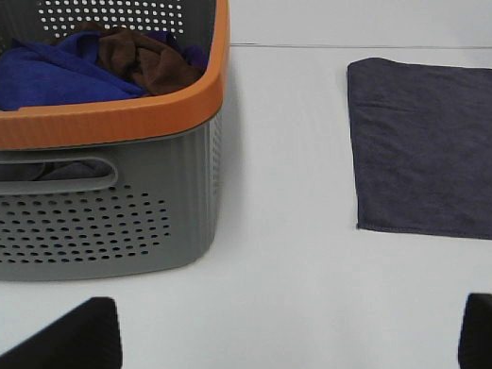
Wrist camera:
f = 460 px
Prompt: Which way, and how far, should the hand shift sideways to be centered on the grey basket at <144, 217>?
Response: left by 0.108 meters

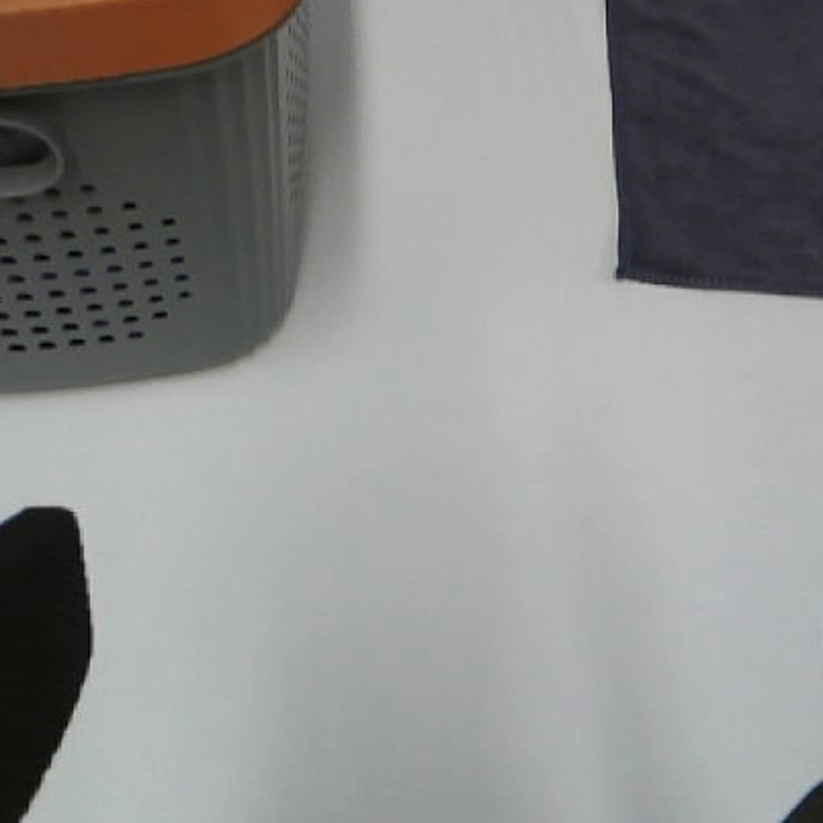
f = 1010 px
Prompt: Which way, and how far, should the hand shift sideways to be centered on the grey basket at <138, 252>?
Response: left by 0.103 meters

